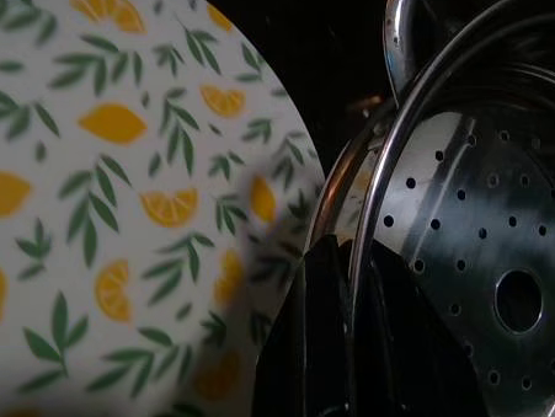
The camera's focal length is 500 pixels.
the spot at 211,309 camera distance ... 17 centimetres
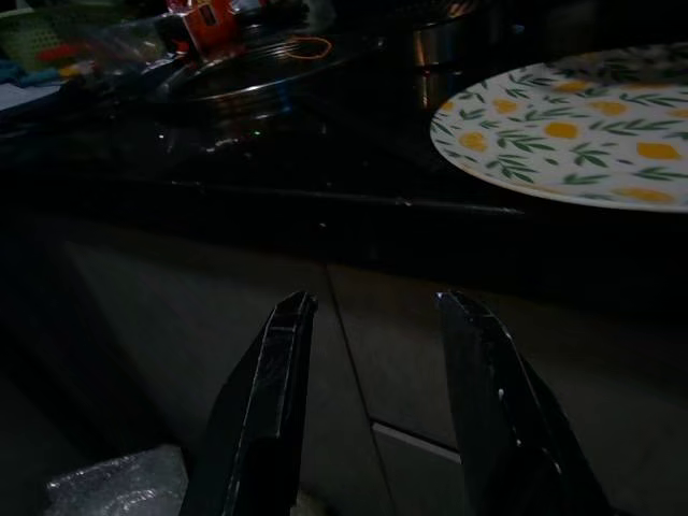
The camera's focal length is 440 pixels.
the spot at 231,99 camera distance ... 39 centimetres
